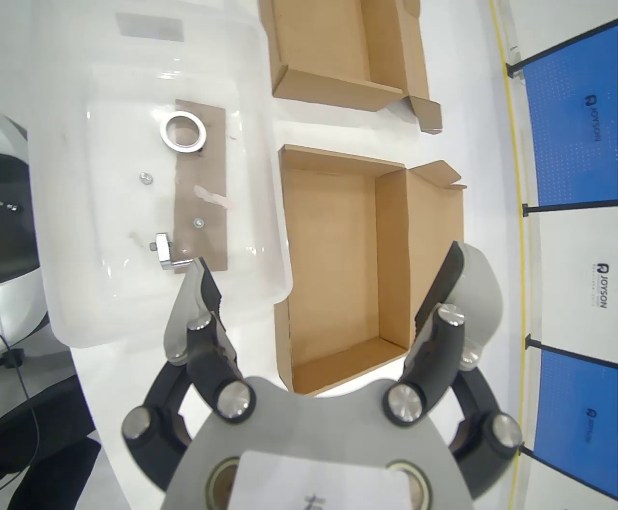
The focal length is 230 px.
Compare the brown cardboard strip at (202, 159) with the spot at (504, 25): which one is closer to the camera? The brown cardboard strip at (202, 159).
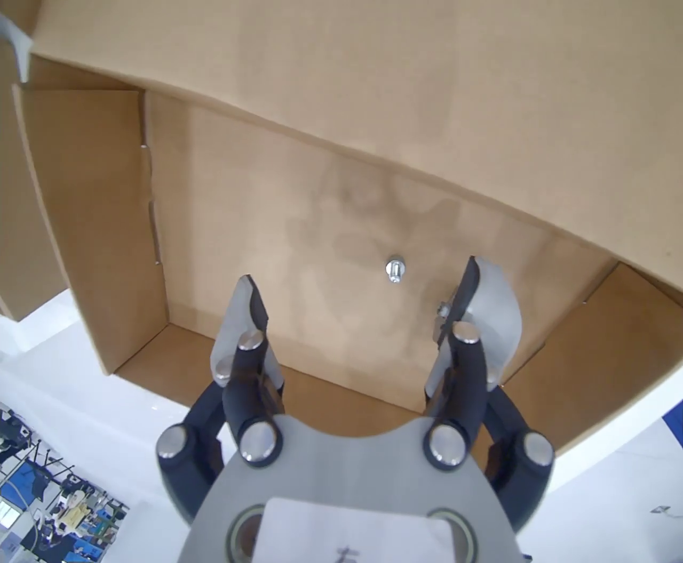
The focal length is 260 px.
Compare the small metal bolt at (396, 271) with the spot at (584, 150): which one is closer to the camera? The spot at (584, 150).
